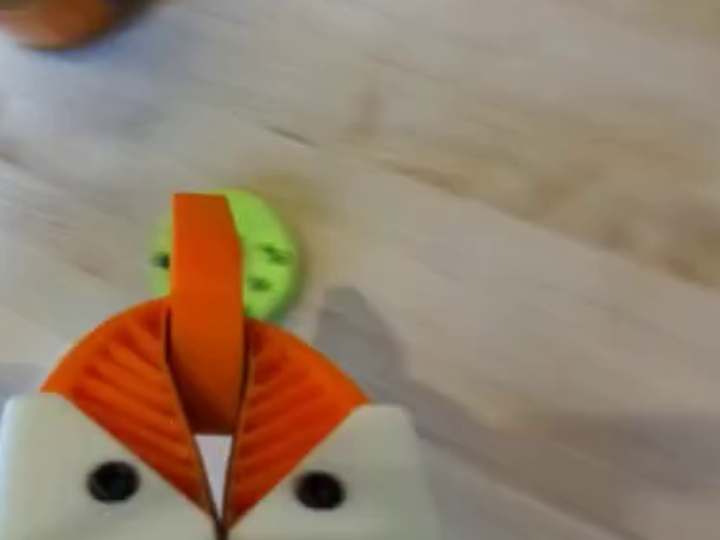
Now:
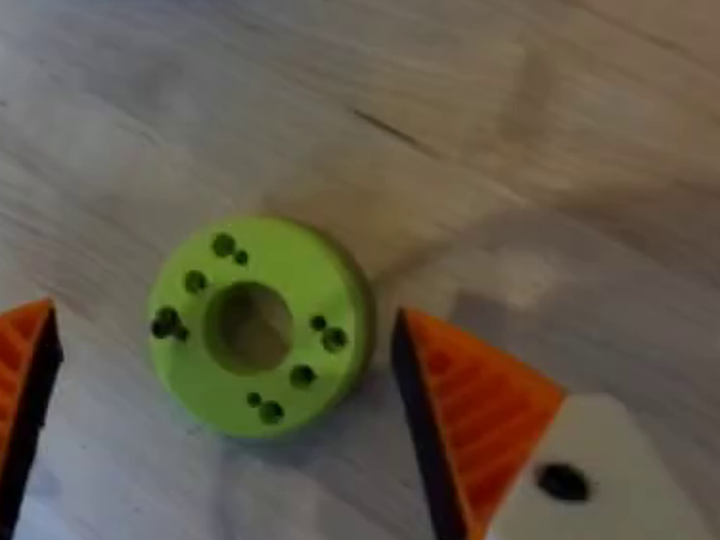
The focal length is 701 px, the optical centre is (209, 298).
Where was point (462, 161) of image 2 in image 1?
[336, 150]
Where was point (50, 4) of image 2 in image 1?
[67, 80]
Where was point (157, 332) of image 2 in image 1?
[154, 266]
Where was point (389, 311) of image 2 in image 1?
[302, 243]
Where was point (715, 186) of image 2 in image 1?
[472, 150]
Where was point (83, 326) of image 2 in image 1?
[94, 284]
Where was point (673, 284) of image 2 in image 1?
[459, 205]
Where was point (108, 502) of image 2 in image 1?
hidden
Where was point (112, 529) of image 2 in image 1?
hidden
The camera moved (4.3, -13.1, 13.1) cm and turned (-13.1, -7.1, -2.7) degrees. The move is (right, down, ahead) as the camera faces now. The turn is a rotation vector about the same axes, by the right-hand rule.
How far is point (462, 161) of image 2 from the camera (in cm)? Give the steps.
Same point in image 1: (336, 150)
Lens distortion: small
Without the rotation = (336, 150) rotated by (13.1, 7.1, 2.7) degrees = (455, -28)
Shift in y = -28 − 161 = -189 px
Pixels from centre = -28 − 298 = -326 px
Depth = (focal length × move down − pixels from centre × move ahead) / shift = (701 × (-13.1) − (-326) × 13.1) / (-189) = (-9183.1 − (-4270.6)) / (-189) = -4912.5 / (-189) = 26.0 cm
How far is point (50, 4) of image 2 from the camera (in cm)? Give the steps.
Same point in image 1: (67, 80)
Lens distortion: small
Without the rotation = (67, 80) rotated by (13.1, 7.1, 2.7) degrees = (161, -112)
Shift in y = -112 − 4 = -116 px
Pixels from centre = -112 − 298 = -410 px
Depth = (focal length × move down − pixels from centre × move ahead) / shift = (701 × (-13.1) − (-410) × 13.1) / (-116) = (-9183.1 − (-5371)) / (-116) = -3812.1 / (-116) = 32.9 cm
